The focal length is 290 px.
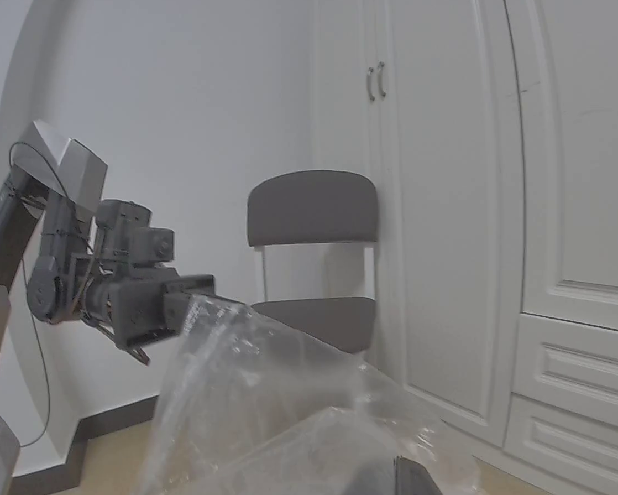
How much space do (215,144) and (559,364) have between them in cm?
127.2

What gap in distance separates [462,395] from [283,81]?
1299mm

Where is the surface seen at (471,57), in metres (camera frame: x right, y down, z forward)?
(0.317, -0.435, 0.522)

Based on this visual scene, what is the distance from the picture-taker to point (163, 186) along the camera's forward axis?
3.480 ft

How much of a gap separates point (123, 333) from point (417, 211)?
656mm

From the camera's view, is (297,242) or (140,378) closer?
(297,242)

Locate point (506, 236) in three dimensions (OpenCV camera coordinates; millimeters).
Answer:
(379, -37, 482)

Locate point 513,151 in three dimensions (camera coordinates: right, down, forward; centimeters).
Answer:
(37.4, -20.5, 46.1)

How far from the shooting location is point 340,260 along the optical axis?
101.4 centimetres

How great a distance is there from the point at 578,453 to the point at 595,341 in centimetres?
25.8

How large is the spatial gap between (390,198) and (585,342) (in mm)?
585

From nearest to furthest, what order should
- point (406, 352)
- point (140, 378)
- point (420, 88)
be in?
point (420, 88) < point (406, 352) < point (140, 378)

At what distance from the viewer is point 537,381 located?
40.1 cm

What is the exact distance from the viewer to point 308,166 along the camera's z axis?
1201mm

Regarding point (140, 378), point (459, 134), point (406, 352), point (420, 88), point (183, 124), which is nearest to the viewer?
point (459, 134)

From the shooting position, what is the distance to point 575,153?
356 millimetres

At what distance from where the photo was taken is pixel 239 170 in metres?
1.174

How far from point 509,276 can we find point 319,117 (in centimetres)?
88.1

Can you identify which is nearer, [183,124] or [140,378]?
[140,378]

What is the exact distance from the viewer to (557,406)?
35.7 centimetres

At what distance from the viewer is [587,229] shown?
0.340 metres

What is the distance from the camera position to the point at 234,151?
1157 mm

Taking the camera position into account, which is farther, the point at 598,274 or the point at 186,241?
the point at 186,241
